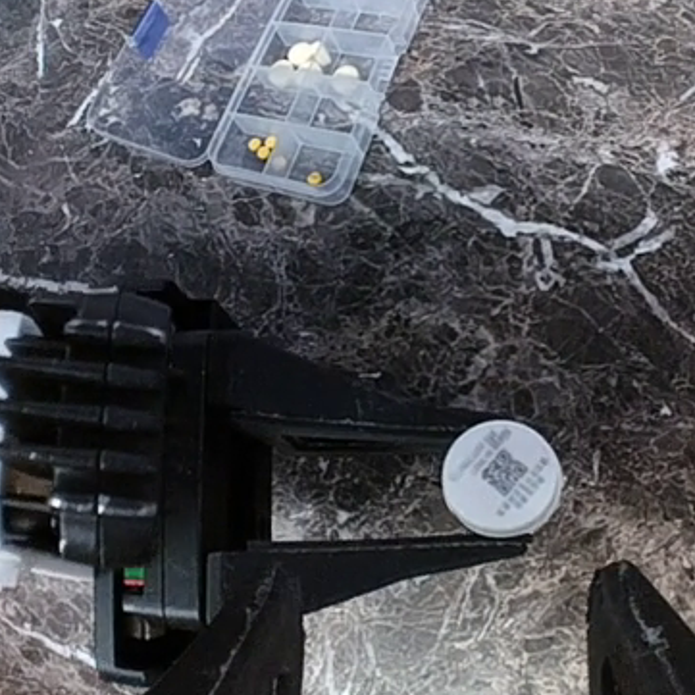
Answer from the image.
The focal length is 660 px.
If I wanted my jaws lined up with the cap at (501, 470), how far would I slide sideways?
Around 12 millimetres to the right.

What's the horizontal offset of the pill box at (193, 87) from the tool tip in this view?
Just about 126 millimetres to the left.

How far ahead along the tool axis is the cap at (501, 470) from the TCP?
Around 44 millimetres to go.

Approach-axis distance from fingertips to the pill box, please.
Around 253 millimetres to go.

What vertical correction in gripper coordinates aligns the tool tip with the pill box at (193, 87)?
Move 33 millimetres up.

